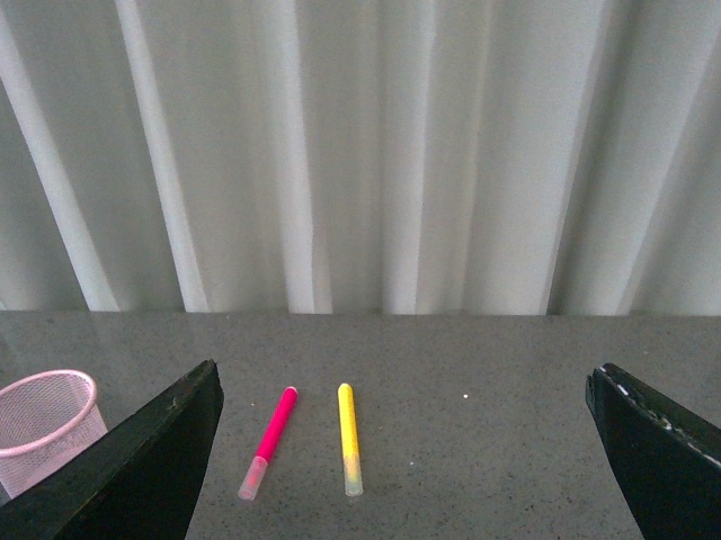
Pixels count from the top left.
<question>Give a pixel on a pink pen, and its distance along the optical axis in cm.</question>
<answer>(268, 441), 43 cm</answer>
